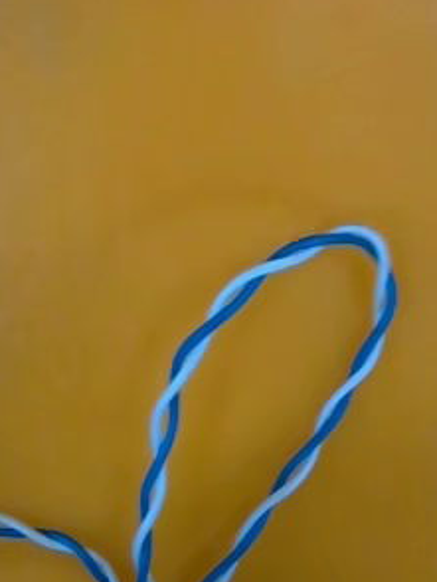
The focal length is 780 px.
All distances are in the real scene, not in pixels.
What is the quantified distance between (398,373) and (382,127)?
3.0cm

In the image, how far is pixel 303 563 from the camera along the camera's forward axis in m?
0.103

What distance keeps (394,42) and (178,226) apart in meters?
0.031

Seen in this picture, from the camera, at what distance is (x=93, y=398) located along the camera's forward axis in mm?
97

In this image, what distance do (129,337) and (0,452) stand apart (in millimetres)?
23

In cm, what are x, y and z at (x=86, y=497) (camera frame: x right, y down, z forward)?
(-1.7, 2.7, 10.0)

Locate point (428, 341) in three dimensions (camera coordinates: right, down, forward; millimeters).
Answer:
(26, 6, 96)

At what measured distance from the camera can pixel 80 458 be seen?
0.325 ft

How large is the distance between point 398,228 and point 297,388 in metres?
0.023

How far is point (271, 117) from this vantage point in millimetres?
90

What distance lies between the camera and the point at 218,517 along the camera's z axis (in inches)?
3.98

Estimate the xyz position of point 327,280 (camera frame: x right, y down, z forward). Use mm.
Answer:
(13, -1, 94)

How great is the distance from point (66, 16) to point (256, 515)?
0.210ft

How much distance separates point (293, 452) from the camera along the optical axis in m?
0.099

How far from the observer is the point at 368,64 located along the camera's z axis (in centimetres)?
8.8

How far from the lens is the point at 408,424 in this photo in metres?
0.099

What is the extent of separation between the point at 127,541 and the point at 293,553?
0.074 ft

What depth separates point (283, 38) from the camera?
8.8 cm
